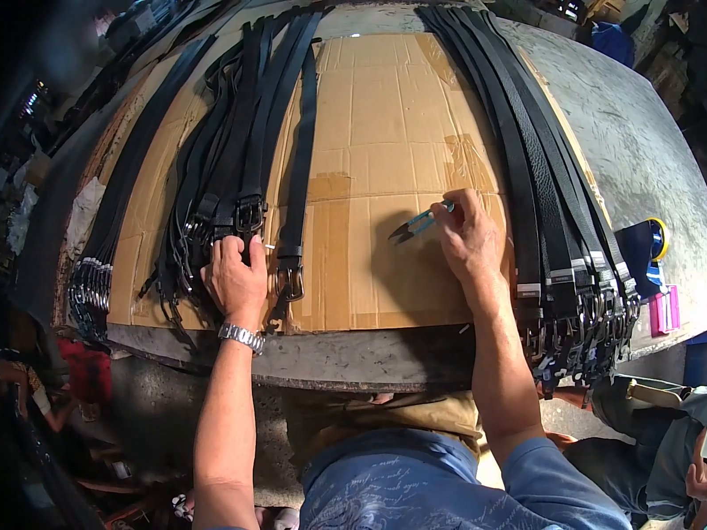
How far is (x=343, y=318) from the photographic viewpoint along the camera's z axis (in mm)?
369

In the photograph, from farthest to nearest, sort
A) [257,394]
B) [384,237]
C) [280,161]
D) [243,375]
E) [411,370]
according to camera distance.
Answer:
1. [257,394]
2. [280,161]
3. [384,237]
4. [411,370]
5. [243,375]

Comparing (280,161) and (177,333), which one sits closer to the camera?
(177,333)

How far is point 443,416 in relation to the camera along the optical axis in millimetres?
419

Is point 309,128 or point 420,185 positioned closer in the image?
point 420,185

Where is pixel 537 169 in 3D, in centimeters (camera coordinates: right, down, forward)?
(30.0, -16.2, 35.5)

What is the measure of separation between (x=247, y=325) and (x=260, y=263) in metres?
0.091

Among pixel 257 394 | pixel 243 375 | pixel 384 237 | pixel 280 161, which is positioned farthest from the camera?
pixel 257 394

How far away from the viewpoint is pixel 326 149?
45.0 cm

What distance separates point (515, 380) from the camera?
27.0cm

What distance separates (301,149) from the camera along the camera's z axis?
1.500 feet

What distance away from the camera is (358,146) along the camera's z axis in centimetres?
44.2

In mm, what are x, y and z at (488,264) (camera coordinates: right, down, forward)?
(160, -2, 296)

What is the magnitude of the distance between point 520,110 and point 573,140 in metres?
0.143

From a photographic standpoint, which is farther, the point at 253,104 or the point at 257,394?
the point at 257,394

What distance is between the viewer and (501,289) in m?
0.293

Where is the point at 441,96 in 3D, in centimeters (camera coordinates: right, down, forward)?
(16.8, -34.7, 45.5)

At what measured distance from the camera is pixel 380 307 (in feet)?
1.196

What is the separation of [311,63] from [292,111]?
0.623 ft

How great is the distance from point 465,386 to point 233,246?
38.9 centimetres

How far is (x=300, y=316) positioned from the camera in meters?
0.381

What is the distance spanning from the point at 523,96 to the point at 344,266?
50.8 centimetres

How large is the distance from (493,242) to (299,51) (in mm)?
705
